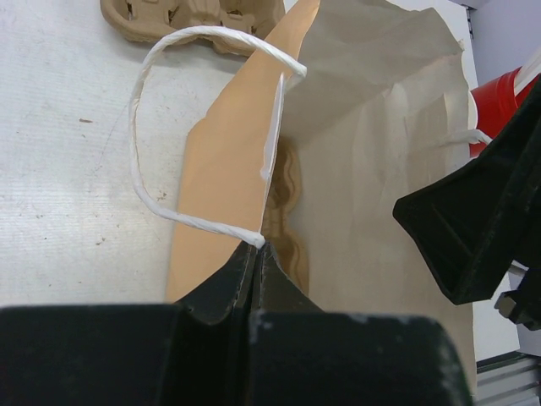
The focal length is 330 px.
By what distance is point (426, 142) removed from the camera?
8.83 inches

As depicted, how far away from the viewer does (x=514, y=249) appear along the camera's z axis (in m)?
0.137

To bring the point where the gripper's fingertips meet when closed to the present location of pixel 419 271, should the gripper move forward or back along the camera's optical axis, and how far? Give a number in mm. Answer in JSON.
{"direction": "forward", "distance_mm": 65}

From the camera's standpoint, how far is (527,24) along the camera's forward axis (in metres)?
0.646

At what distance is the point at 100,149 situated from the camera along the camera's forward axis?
0.355 m

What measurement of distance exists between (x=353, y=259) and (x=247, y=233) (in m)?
0.168

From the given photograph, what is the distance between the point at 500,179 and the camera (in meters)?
0.144

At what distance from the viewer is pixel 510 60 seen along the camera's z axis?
2.206ft

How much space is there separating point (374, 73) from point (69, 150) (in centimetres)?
30.4

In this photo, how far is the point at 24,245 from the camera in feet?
1.023

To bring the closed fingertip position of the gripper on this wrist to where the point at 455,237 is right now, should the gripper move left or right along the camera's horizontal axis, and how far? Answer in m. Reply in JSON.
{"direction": "right", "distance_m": 0.097}

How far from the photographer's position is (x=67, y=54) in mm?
355

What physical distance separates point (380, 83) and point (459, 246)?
0.492ft

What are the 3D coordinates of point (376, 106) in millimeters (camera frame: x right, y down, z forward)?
(87, -82, 268)

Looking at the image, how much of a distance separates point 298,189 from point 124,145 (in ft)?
0.651

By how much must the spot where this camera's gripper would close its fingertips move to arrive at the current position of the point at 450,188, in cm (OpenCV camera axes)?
(9.8, -2.7, 1.9)

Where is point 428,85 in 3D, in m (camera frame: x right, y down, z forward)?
(0.110, -0.084, 0.226)

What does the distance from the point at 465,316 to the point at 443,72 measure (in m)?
0.153

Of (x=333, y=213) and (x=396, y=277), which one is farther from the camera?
(x=333, y=213)

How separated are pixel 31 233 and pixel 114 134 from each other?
0.129m

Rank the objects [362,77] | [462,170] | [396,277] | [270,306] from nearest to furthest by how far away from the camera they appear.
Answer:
1. [270,306]
2. [462,170]
3. [396,277]
4. [362,77]

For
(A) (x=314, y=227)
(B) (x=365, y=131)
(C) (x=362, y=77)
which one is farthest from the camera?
(A) (x=314, y=227)

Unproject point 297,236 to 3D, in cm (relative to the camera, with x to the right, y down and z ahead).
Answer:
(3.0, 3.1, 34.9)

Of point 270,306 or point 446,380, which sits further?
point 270,306

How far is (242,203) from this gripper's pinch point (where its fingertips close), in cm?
2.6

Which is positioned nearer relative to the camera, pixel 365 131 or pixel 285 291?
pixel 285 291

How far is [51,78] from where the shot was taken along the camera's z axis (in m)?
0.345
